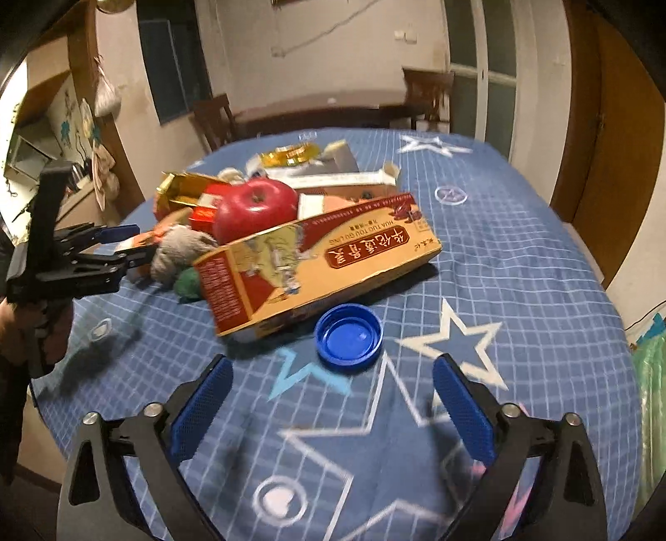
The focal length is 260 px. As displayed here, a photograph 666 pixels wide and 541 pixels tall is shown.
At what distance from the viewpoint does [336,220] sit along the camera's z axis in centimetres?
17.1

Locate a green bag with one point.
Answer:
[652,395]

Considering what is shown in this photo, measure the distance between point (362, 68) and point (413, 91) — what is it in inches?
18.00

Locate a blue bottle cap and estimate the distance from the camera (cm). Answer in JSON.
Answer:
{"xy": [348, 335], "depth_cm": 16.3}

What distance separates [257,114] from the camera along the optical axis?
43.78 inches

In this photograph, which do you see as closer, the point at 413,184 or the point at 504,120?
the point at 413,184

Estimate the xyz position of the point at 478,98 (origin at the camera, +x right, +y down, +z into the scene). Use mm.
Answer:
(1265, -1620, 1531)

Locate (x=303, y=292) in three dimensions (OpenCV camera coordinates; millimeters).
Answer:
(-19, 6, 157)

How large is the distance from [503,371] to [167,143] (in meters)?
1.96

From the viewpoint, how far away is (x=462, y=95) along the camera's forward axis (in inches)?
61.39

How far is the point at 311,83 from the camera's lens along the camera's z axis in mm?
1676

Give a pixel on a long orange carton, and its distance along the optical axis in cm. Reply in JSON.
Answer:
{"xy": [316, 271], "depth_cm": 16.2}

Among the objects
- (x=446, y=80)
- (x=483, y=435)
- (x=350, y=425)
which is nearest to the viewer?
(x=483, y=435)

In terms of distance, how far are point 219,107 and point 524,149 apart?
2706 millimetres

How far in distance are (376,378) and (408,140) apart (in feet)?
1.65

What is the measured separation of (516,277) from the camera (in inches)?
7.12

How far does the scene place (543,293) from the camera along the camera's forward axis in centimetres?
16.4

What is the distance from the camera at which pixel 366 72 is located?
1546mm

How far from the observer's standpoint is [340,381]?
145 mm

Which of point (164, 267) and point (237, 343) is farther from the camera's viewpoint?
point (164, 267)
